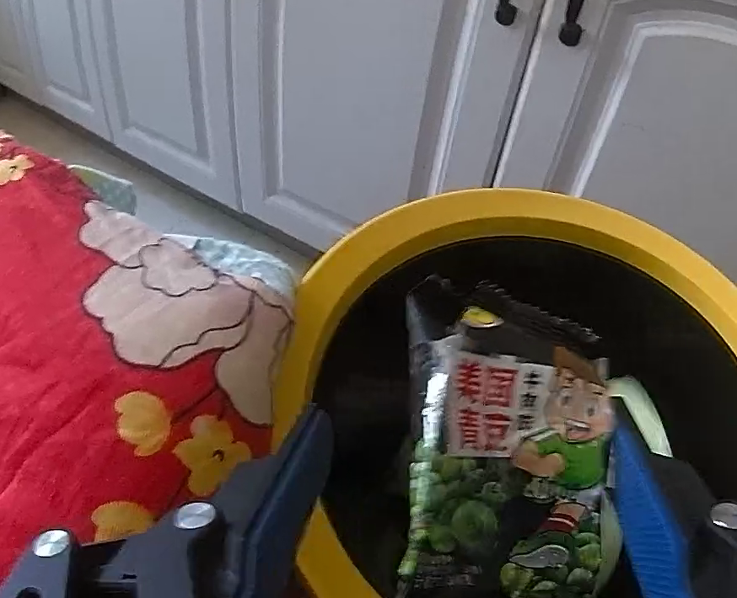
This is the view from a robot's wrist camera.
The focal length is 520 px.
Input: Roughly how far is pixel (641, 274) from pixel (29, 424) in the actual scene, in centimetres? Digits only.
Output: 30.5
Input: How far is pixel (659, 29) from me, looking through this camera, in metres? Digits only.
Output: 0.342
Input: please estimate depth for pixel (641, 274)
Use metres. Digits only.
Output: 0.276
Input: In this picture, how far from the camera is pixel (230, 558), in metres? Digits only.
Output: 0.072
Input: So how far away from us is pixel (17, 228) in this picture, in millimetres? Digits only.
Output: 159
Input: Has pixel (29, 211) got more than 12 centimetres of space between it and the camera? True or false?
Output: True
